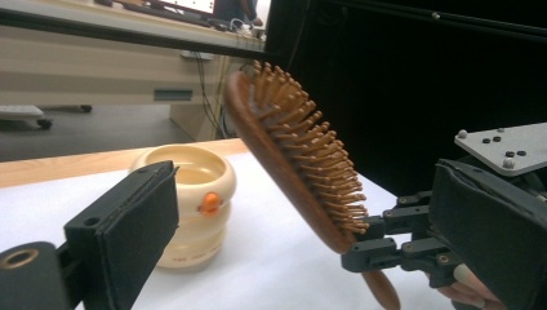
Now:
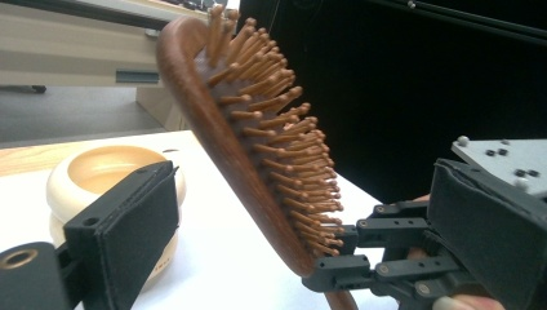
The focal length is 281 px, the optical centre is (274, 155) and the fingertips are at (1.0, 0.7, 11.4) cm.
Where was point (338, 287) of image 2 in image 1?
[372, 265]
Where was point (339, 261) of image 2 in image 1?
[371, 244]
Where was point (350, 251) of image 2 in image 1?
[379, 236]
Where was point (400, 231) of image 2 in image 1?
[421, 217]
